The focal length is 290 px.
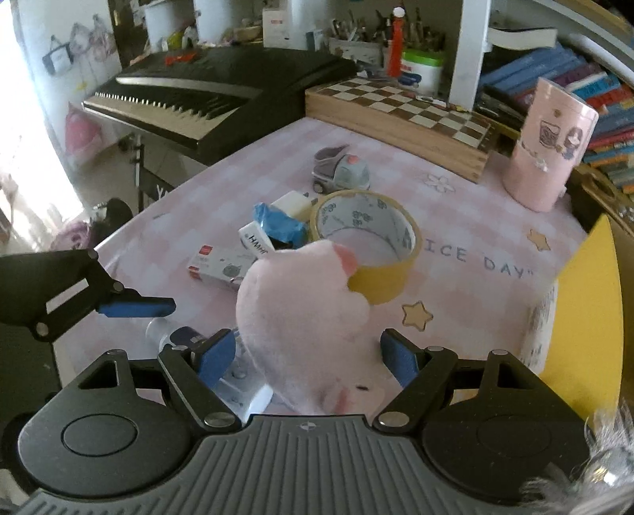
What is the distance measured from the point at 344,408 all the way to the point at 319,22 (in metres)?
0.813

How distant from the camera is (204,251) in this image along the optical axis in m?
0.242

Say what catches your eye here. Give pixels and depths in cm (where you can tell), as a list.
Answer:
- tape roll (369,238): 26.3 cm
- plush toy (305,313): 11.4 cm
- spray bottle (234,372)
- yellow box (591,301)
- white carton (222,266): 23.2 cm

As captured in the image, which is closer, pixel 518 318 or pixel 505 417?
pixel 505 417

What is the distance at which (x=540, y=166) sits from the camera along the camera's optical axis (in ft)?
0.834

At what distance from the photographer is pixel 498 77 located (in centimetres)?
36.6

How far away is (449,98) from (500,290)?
345 mm

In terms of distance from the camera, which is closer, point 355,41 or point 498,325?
point 498,325

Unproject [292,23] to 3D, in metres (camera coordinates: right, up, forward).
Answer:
(-0.030, 0.563, 0.528)

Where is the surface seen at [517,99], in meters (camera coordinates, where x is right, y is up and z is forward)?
(0.375, 0.290, 0.364)

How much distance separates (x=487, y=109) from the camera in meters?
0.381

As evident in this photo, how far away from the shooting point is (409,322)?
0.212 meters

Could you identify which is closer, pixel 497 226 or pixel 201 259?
pixel 201 259

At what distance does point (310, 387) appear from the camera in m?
0.107

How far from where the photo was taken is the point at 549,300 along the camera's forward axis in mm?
174

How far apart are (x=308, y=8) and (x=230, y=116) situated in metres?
0.424

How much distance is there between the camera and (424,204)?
298 millimetres

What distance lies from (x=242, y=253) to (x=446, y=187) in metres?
0.247
